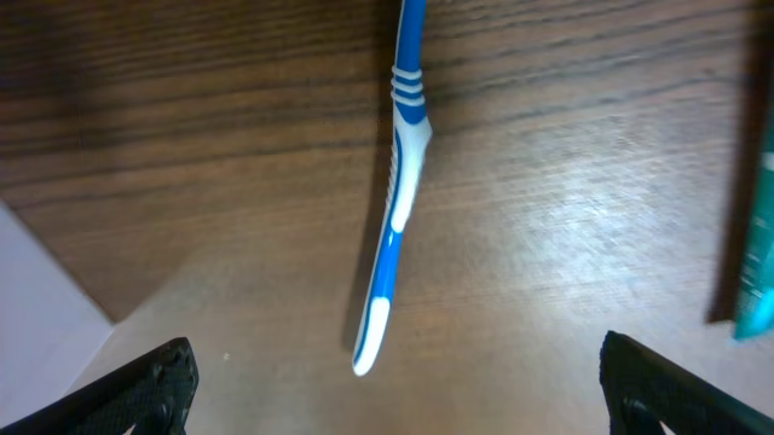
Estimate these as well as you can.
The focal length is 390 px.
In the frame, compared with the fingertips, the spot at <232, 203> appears higher.
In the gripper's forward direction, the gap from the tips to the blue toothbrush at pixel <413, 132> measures 0.04m.
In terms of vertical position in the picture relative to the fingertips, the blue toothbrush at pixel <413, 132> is further up.
